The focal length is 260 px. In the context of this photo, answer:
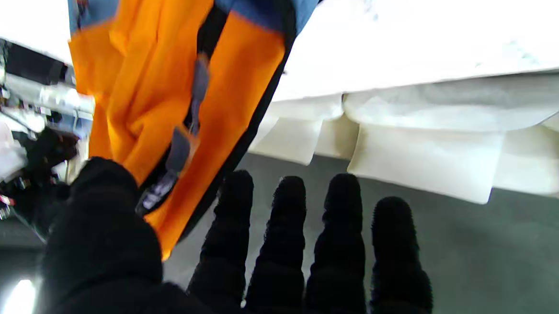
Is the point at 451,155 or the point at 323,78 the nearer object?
the point at 323,78

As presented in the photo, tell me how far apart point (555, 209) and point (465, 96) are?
0.265 m

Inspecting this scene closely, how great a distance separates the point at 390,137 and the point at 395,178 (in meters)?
0.111

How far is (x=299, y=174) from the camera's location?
811mm

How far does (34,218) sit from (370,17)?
1.400 feet

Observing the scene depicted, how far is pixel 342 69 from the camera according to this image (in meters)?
0.466

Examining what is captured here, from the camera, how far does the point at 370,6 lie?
311 millimetres

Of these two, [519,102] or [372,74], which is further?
[519,102]

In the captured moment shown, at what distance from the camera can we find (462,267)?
1.709 ft

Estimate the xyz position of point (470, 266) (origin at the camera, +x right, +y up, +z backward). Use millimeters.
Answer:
(372, -213, -516)

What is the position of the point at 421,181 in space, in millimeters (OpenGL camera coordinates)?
(327, -58, -618)

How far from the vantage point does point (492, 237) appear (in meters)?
0.515

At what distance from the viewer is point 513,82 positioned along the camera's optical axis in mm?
539

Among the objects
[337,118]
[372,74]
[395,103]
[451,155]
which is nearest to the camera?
[372,74]

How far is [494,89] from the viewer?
1.832 ft

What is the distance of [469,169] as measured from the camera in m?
0.566

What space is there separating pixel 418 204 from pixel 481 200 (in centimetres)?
11.4

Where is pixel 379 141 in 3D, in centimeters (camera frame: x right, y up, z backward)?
(26.3, 3.9, -70.8)

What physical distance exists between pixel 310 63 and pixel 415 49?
169 mm

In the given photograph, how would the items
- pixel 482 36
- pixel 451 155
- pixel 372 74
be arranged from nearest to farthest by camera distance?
1. pixel 482 36
2. pixel 372 74
3. pixel 451 155

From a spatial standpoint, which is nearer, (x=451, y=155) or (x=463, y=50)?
(x=463, y=50)

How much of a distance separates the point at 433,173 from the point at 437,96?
17.8 cm

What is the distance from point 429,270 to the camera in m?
0.547
